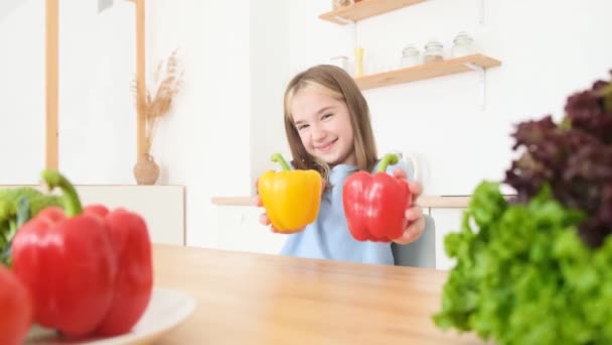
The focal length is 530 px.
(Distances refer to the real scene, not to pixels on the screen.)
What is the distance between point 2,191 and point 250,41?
2.63 m

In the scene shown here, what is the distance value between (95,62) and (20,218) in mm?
3390

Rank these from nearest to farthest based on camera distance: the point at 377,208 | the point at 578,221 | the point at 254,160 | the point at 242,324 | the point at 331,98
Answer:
the point at 578,221, the point at 242,324, the point at 377,208, the point at 331,98, the point at 254,160

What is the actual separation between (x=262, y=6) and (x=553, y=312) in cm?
306

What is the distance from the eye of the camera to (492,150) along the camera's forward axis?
240cm

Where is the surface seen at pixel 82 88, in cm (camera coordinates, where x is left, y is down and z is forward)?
(147, -55, 346)

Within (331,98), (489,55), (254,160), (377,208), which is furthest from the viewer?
(254,160)

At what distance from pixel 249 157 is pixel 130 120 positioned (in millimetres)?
1104

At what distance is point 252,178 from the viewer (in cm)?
303

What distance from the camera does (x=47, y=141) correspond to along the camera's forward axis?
3281 millimetres

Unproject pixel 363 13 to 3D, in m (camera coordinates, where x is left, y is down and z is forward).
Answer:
(-0.31, -0.84, 2.80)

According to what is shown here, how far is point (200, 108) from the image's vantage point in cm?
335

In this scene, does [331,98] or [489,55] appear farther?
[489,55]

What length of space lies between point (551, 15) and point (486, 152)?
2.10ft

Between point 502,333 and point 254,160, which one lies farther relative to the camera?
point 254,160

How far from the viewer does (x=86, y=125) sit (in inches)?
137

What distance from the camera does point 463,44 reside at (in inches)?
93.0

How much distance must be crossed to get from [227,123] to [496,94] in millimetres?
1544

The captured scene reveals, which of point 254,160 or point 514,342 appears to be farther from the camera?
point 254,160

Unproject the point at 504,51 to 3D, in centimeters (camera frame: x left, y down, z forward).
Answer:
(-90, -54, 237)

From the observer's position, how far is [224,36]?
126 inches

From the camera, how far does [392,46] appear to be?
2.78m

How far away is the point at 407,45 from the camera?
2.69m
